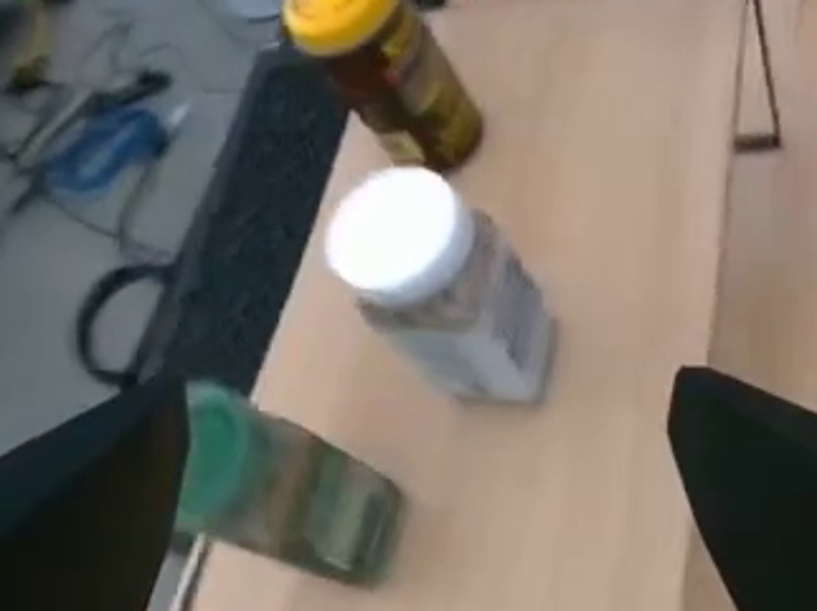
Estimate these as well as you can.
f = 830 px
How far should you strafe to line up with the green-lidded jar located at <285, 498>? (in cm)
Probably 3.6 centimetres left.

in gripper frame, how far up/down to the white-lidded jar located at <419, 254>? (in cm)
Move the gripper 2.6 centimetres down.

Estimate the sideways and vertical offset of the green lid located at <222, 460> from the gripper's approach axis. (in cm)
Go 5.4 centimetres left and 8.2 centimetres down.

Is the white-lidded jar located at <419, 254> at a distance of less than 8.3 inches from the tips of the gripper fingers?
yes

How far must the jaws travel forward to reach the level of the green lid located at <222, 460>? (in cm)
11.4 centimetres in the pointing direction.

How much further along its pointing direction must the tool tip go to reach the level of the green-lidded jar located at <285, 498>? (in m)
0.119 metres more.

